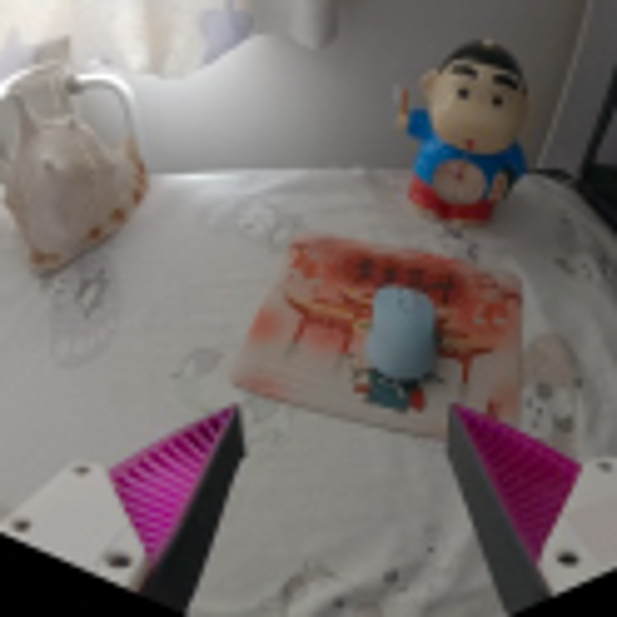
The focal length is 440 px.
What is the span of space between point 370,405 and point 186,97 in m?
0.633

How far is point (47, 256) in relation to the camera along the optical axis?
43.9 cm

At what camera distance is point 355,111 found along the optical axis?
734 millimetres

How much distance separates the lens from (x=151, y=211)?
0.515 meters

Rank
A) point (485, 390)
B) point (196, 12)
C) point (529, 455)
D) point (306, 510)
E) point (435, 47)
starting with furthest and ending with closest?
point (435, 47) → point (196, 12) → point (485, 390) → point (306, 510) → point (529, 455)

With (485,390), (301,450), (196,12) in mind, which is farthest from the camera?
(196,12)

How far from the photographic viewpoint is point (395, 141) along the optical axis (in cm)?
78.2

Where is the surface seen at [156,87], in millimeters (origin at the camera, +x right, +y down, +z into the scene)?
(-285, -387, 680)

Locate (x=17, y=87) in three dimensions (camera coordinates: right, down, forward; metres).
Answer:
(-0.532, -0.360, 0.561)

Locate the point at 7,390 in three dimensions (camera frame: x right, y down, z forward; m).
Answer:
(-0.306, 0.095, 0.355)

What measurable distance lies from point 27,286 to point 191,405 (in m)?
0.260

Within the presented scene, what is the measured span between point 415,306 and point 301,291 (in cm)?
12.0

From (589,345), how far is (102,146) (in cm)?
60.7

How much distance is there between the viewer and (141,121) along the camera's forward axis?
73.5 cm

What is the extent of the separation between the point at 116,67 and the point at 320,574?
28.01 inches

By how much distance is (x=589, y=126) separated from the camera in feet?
2.226

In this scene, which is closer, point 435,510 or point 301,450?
point 435,510

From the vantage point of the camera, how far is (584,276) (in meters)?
0.459

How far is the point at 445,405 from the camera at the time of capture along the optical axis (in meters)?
0.370

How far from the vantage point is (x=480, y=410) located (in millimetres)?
365

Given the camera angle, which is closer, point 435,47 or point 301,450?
point 301,450

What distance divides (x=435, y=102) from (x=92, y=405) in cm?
45.8

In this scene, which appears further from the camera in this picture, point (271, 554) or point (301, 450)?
point (301, 450)
